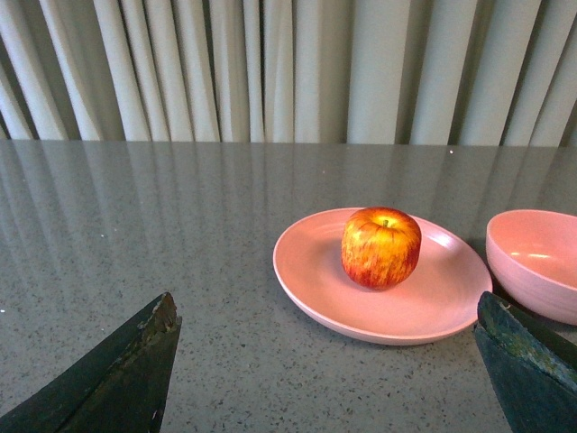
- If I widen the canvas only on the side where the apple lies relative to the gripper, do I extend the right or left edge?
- right
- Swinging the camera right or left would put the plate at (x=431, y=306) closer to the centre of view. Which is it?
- right
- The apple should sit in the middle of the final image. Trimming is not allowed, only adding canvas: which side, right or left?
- right
